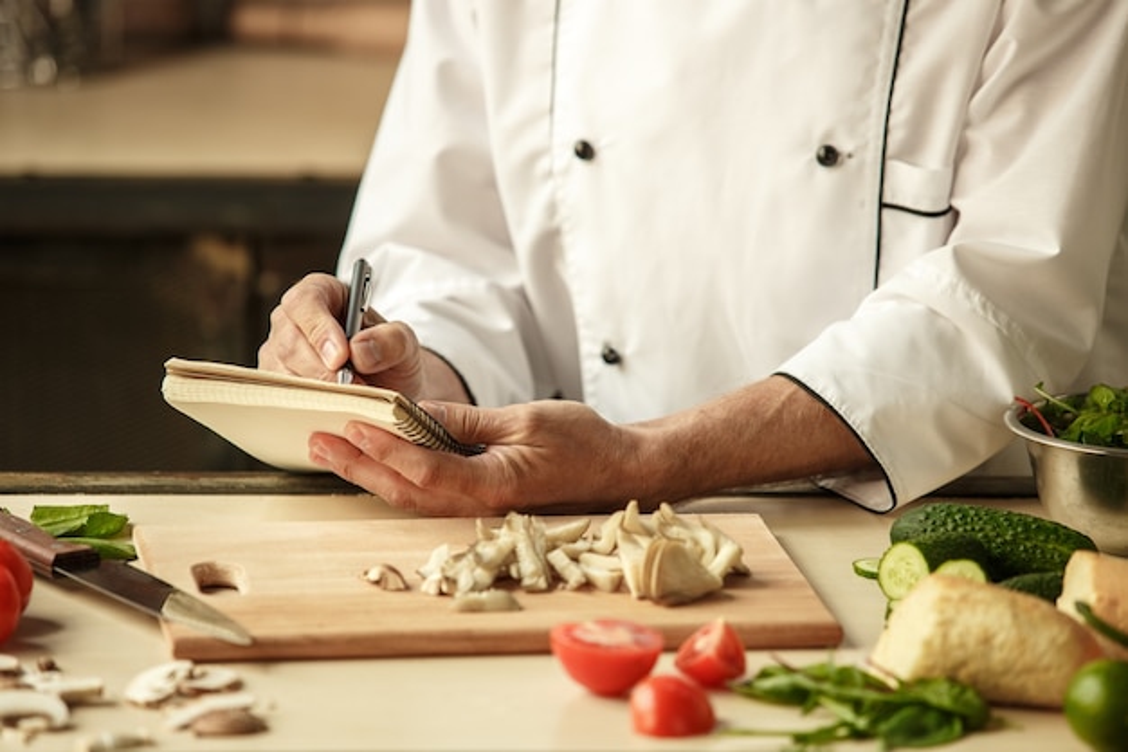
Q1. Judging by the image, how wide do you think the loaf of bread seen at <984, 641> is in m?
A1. roughly 0.06 metres

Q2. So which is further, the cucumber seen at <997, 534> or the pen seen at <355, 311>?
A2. Looks like the pen.

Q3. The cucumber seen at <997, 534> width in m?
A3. Roughly 0.04 metres.

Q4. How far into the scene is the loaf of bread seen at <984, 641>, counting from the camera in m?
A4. The loaf of bread seen at <984, 641> sits about 1.52 metres away.

